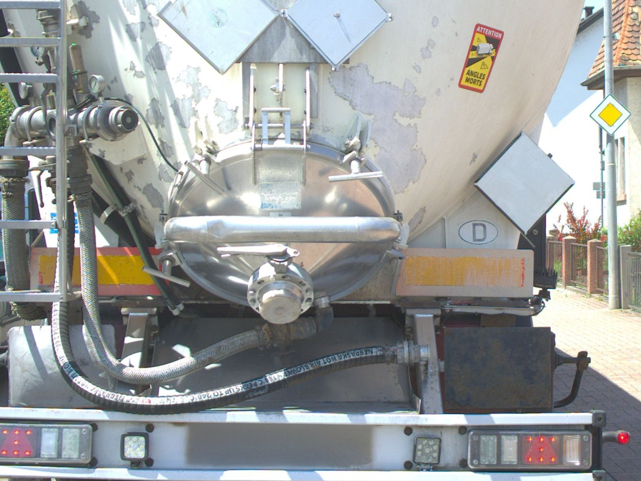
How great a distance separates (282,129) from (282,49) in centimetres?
28

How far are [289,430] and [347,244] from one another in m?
0.69

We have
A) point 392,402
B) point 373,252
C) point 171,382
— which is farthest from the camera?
point 392,402

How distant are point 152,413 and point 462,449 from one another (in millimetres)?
1111

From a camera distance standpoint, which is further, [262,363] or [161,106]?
[262,363]

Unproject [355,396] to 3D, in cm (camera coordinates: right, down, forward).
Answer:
(14, 61, 558)

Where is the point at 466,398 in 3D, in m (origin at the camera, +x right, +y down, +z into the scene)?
(0.55, 0.59, 5.30)

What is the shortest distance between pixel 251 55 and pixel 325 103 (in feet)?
1.03

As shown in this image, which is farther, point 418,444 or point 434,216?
point 434,216

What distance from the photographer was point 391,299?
5.74 metres

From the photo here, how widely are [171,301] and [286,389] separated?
594 millimetres

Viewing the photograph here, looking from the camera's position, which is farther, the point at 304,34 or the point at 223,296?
the point at 223,296

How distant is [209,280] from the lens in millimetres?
5449

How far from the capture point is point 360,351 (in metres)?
5.76

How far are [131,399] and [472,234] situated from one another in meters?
1.57

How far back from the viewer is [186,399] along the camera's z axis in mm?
5497

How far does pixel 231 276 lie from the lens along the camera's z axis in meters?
5.51

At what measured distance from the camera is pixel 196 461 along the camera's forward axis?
5040mm

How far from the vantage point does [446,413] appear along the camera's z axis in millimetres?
5473

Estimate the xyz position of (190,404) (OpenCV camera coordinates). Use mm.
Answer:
(-508, 636, 5522)

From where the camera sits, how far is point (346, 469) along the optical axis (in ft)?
16.8

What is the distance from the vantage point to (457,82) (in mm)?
5251

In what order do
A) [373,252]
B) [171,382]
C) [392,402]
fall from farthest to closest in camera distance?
[392,402] → [171,382] → [373,252]
